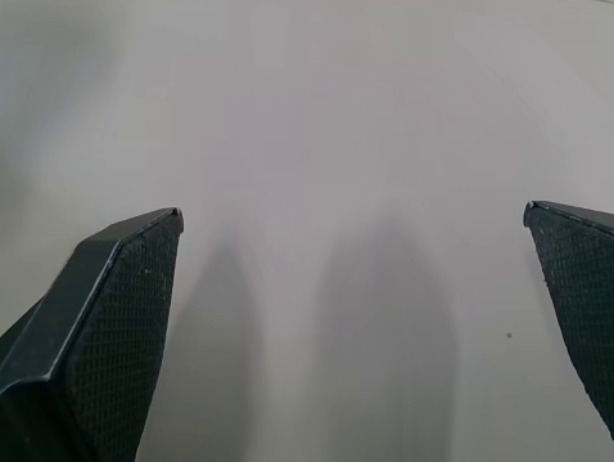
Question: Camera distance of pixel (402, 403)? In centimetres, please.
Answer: I'd say 10.5 centimetres.

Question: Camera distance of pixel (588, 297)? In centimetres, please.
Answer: I'd say 8.1 centimetres.

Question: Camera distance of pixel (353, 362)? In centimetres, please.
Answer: I'd say 10.9 centimetres.

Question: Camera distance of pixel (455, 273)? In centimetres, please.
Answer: I'd say 12.5 centimetres.

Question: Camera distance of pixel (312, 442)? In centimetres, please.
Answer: I'd say 9.8 centimetres.

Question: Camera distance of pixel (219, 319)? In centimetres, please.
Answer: I'd say 11.2 centimetres.

